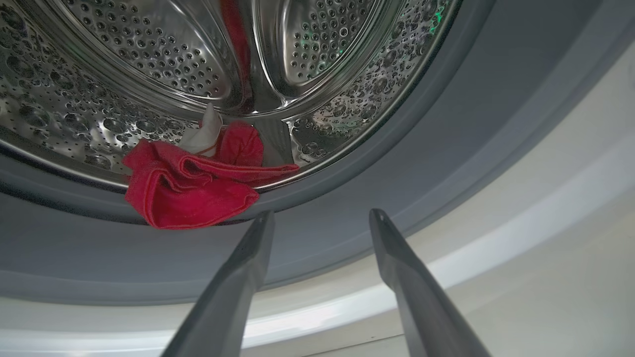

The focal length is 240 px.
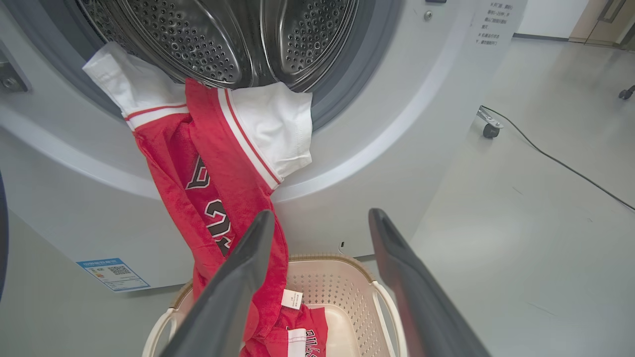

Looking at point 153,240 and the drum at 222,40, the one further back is the drum at 222,40.
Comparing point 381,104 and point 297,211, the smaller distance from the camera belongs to point 381,104.
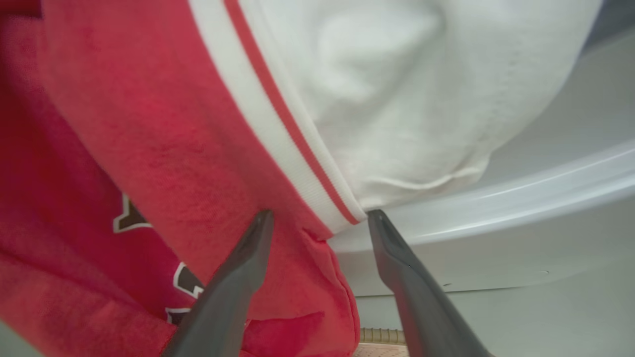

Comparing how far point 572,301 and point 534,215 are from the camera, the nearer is point 534,215.
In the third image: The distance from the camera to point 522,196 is 11 cm.
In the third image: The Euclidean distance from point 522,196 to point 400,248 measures 7 cm.
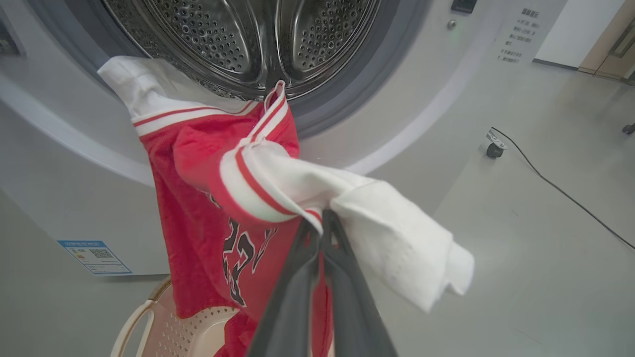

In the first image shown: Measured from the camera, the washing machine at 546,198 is 12 cm away.
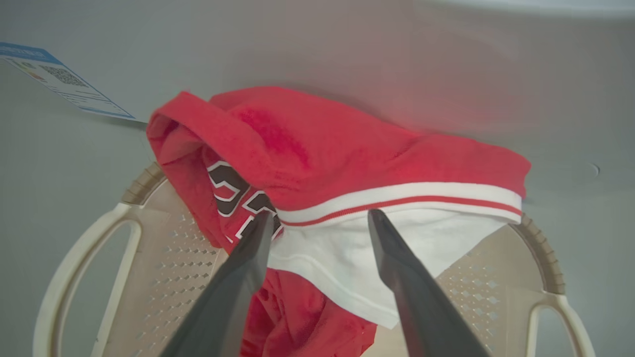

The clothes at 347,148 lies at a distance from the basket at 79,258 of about 15 cm.
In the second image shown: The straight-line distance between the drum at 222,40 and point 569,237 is 95 cm.
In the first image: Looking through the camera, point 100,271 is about 13 cm away.
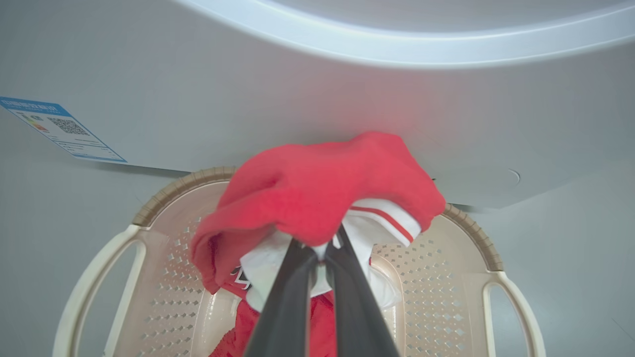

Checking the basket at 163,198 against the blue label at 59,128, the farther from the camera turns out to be the blue label.
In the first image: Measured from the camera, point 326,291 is 19 cm away.
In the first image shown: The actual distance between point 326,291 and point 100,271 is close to 15 cm.
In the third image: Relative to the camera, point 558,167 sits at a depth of 10 cm.
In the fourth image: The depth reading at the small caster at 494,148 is 86 cm.
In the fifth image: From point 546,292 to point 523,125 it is 11 cm.
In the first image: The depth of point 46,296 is 12 cm.
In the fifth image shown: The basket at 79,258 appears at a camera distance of 12 cm.
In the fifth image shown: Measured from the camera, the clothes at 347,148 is 12 cm away.
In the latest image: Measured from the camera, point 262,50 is 14 cm away.
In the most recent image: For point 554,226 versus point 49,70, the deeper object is point 554,226.
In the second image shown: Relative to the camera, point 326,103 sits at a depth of 27 cm.
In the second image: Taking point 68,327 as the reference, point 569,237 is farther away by 18 cm.
